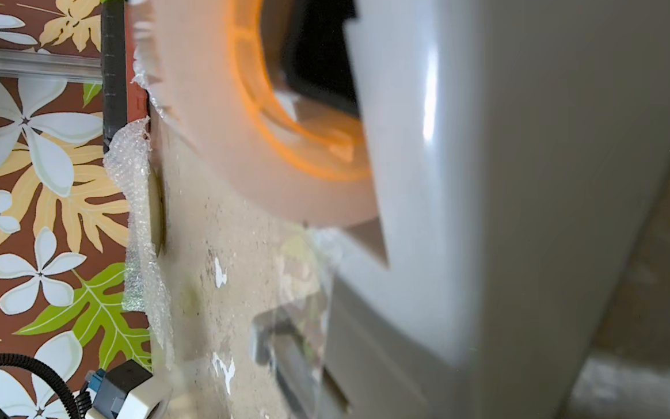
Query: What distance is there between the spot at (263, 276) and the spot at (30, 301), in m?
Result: Looks like 0.733 meters.
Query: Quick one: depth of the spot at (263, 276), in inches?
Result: Somewhere near 7.9 inches.
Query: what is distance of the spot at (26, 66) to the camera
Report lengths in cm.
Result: It's roughly 69.2 centimeters from the lens.
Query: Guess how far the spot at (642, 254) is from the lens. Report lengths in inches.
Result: Depth: 2.5 inches.
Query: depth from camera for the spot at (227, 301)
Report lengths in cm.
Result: Looks like 26.2 centimeters.
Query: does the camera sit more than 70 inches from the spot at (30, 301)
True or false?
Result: False.
